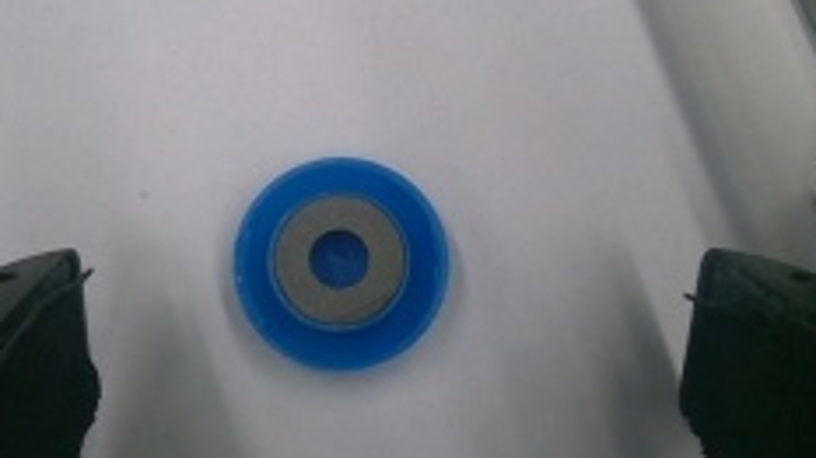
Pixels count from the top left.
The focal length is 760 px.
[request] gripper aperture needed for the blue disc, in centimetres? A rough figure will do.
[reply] It's about 3 cm across.
